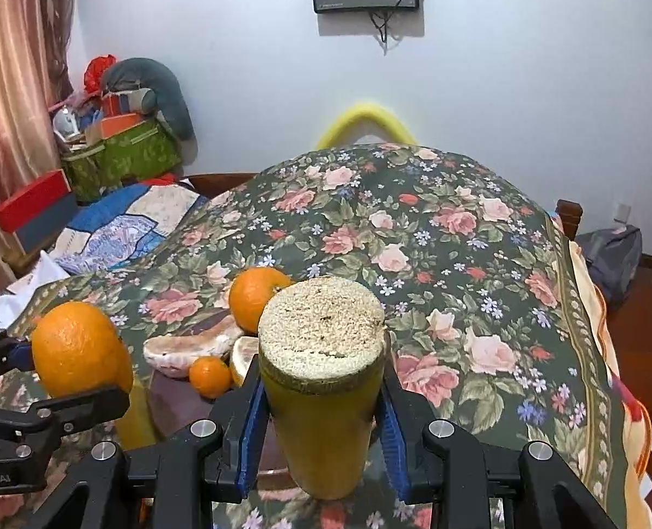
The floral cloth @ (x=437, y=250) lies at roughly 40.6 cm from the camera.
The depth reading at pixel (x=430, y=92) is 115.6 cm.
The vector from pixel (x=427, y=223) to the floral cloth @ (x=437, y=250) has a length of 5.5 cm.
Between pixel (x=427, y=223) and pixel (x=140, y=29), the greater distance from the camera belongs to pixel (x=140, y=29).
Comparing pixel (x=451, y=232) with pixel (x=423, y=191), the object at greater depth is pixel (x=423, y=191).
